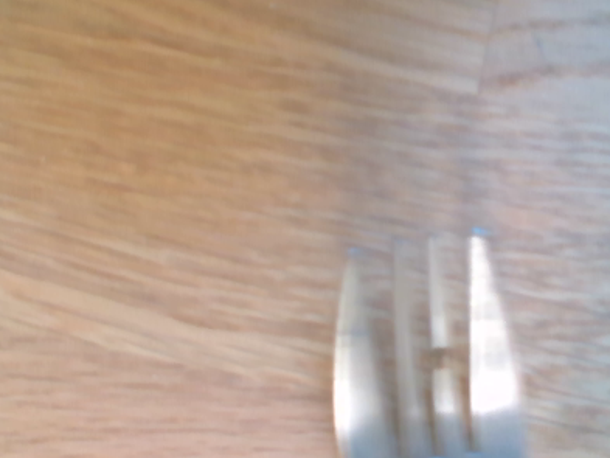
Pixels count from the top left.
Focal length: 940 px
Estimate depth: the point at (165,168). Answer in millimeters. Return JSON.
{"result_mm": 146}
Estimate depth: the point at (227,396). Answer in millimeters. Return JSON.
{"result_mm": 147}
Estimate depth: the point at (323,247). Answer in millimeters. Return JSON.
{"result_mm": 148}
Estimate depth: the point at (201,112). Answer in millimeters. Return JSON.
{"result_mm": 147}
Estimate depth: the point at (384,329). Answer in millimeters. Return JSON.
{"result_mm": 149}
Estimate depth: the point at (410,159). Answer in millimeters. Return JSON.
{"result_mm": 148}
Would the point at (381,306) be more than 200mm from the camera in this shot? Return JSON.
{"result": false}
